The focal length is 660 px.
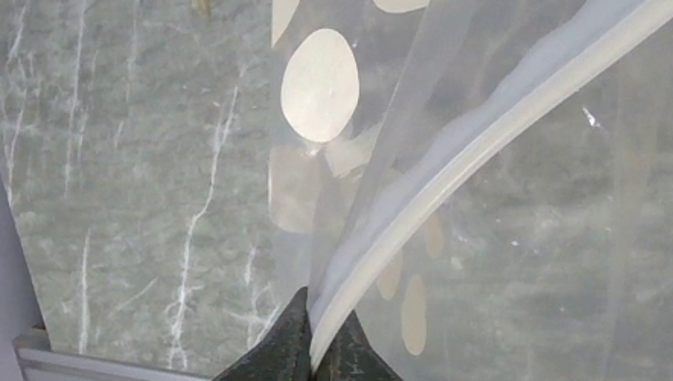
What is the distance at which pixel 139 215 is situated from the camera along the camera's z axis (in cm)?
43.2

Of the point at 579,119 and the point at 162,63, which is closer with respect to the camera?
the point at 579,119

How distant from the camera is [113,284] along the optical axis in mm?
463

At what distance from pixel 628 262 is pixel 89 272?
0.354 meters

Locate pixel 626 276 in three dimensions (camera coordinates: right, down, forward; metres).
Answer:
(0.147, 0.044, 0.327)

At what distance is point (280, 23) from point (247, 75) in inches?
1.46

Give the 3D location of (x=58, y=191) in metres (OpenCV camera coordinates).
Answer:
(-0.189, 0.001, 0.452)

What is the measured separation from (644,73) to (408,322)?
185 mm

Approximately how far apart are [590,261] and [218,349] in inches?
9.90

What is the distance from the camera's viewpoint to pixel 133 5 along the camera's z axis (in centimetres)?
38.1

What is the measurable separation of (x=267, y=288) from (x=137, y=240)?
9.7 cm

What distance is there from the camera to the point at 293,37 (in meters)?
0.346

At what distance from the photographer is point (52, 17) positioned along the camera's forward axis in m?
0.405

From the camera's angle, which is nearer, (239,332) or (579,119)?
(579,119)

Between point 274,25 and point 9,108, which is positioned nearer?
point 274,25

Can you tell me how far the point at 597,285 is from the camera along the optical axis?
0.334 meters

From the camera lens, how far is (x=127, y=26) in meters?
0.387

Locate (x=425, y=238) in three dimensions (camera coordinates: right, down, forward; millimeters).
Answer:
(49, 27, 361)

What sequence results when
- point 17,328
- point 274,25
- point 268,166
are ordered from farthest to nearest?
point 17,328
point 268,166
point 274,25

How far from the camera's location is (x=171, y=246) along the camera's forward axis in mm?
431

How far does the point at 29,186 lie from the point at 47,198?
1.6cm

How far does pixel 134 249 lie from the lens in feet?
1.458

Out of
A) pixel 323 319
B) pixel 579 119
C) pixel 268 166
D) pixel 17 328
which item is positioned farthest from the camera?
pixel 17 328
